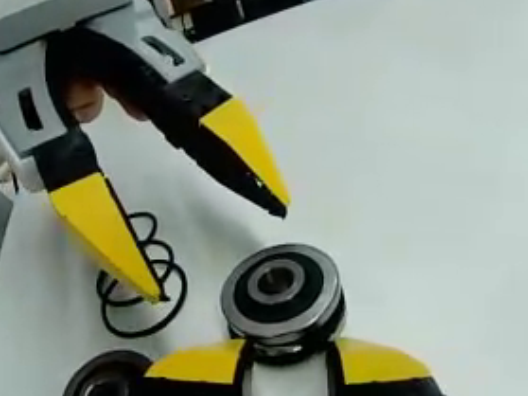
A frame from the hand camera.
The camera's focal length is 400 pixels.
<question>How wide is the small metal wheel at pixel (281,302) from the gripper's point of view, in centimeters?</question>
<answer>3.9 centimeters</answer>
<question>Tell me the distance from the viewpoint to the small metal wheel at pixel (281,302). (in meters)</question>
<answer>0.124 meters</answer>
